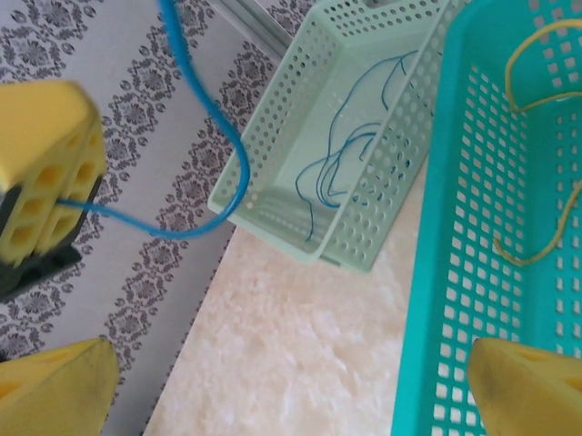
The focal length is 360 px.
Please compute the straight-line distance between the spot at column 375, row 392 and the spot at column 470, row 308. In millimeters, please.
139 mm
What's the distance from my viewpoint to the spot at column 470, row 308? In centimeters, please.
21.3 cm
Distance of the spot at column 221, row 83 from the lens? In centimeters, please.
60.3 cm
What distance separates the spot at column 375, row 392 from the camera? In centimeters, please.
30.7 cm
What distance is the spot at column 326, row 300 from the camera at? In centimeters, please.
38.7 cm
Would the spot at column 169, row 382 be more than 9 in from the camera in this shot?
yes
